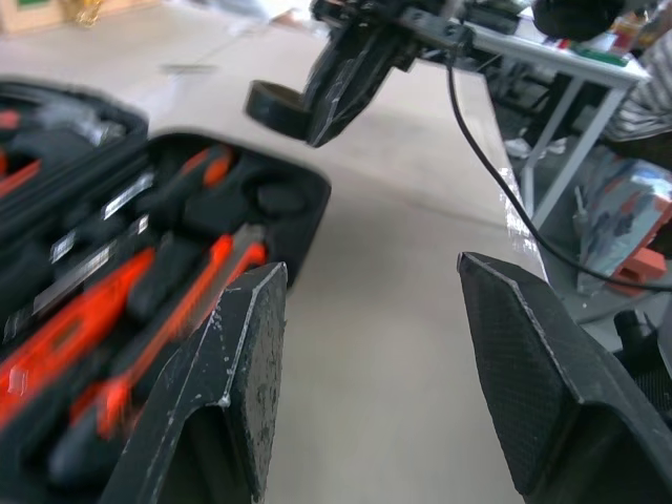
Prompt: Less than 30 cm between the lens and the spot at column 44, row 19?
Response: no

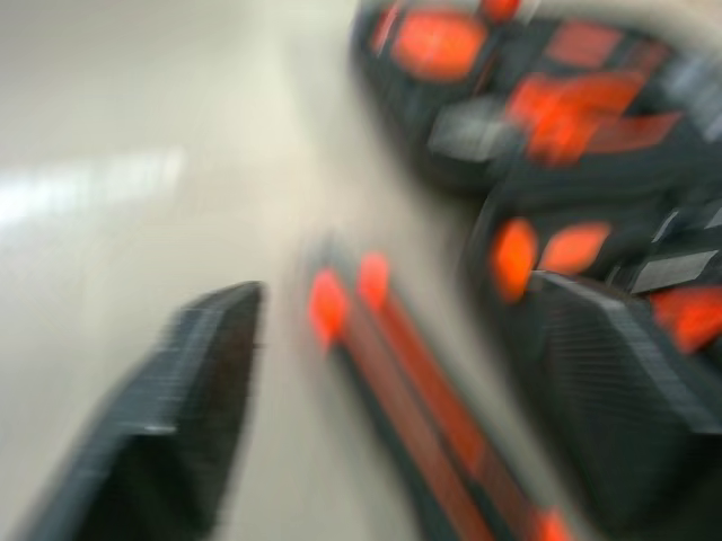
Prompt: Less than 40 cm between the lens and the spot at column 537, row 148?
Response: yes

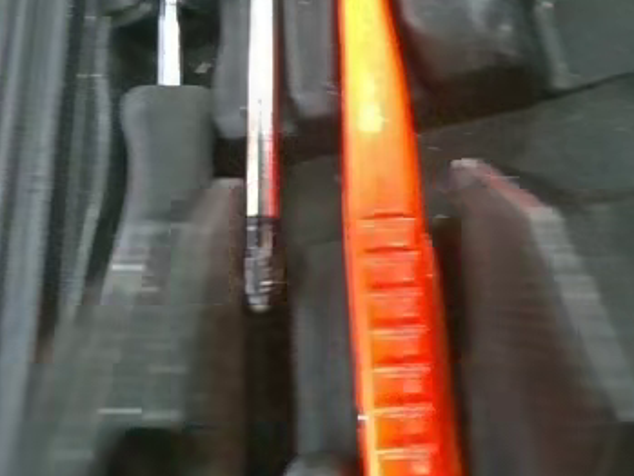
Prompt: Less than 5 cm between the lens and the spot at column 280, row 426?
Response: no

